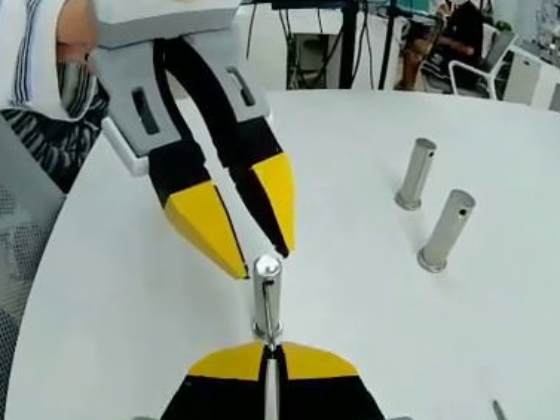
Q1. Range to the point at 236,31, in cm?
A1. 15.8 cm

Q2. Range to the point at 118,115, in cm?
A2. 12.0 cm

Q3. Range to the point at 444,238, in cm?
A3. 20.1 cm

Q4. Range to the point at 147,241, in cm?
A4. 23.4 cm

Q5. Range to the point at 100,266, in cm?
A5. 21.0 cm

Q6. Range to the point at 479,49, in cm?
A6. 157.1 cm

